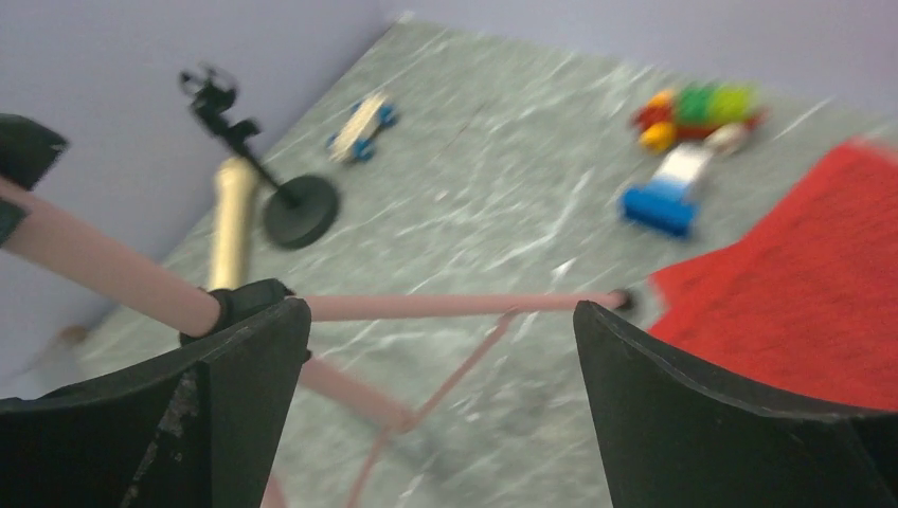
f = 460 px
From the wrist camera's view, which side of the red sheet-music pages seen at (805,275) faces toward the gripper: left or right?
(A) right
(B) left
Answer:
B
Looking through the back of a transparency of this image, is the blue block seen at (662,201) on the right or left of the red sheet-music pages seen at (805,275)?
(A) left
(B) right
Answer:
B
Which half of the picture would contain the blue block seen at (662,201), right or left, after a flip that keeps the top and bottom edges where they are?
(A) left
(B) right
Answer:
A
